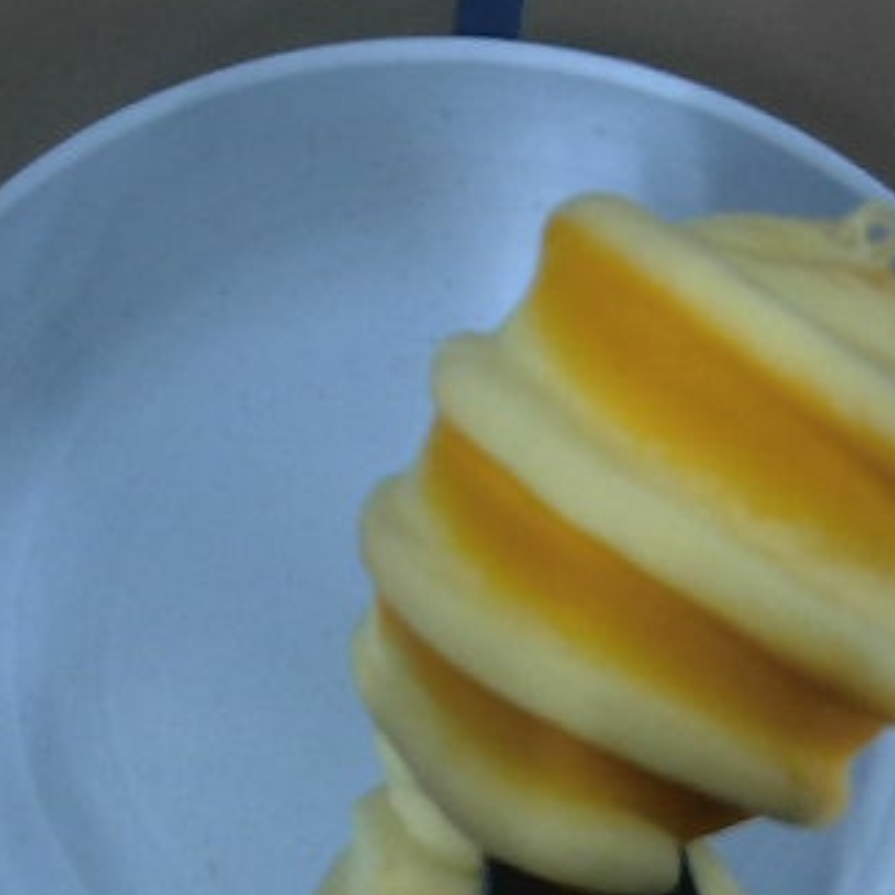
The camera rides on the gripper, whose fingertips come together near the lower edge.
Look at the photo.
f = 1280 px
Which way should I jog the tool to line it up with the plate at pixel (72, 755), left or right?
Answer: Left
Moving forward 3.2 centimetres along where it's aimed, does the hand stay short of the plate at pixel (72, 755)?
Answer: Yes
